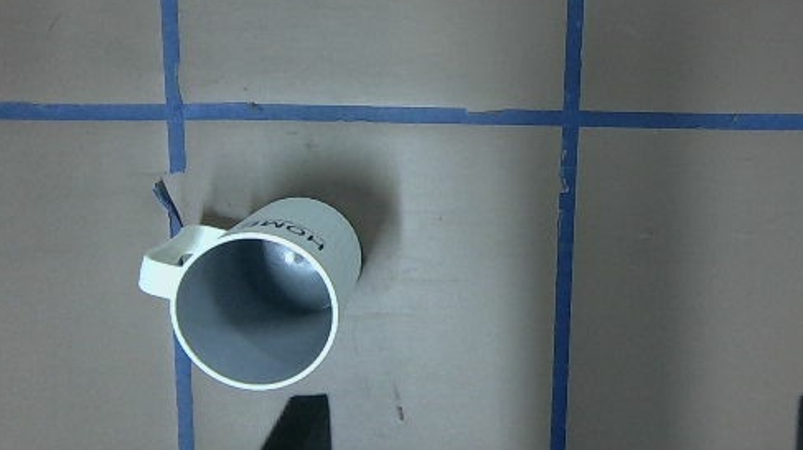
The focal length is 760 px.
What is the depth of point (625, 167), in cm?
47.5
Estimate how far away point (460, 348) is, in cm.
48.9
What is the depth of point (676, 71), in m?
0.467
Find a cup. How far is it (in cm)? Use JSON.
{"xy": [258, 292], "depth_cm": 47.5}
